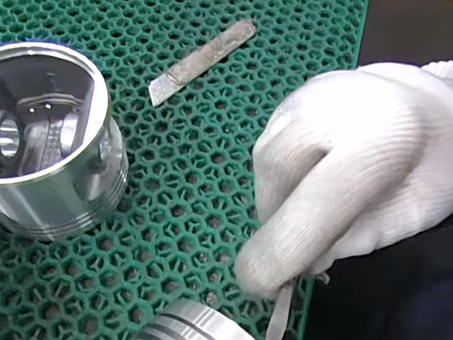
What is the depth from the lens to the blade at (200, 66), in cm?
30.1
